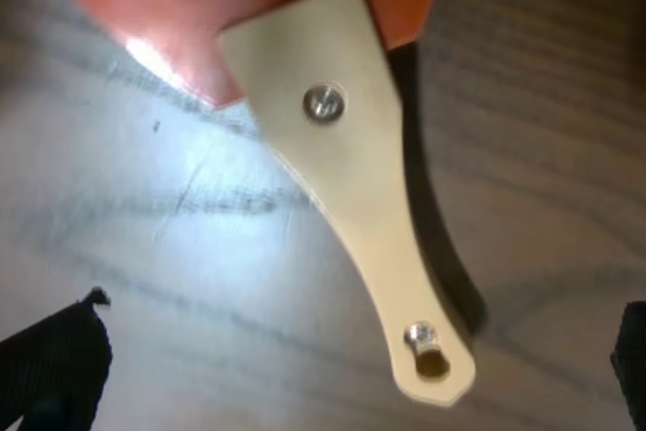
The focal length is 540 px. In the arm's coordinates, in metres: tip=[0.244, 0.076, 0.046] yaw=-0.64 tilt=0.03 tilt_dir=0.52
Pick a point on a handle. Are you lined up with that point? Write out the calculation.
Handle: at (304, 50)
Spot straight below the gripper: (354, 218)
Error right in the image: about -0.011 m
Error up in the image: about 0.044 m
Image right, in the arm's axes = (cos(yaw), sin(yaw)) = (cos(-0.64), sin(-0.64)) = (0.802, -0.597)
Image up, in the arm's axes = (-sin(yaw), cos(yaw)) = (0.597, 0.802)
Move = error right * image right + error up * image up = -0.011 * (0.802, -0.597) + 0.044 * (0.597, 0.802) = (0.017, 0.042) m
Target = tip + move = (0.244, 0.076) + (0.017, 0.042) = (0.261, 0.118) m
Length of the move = sqrt(0.017^2 + 0.042^2) = 0.045 m
Lined up (within 0.02 m)? 0.045 >= 0.02, so no
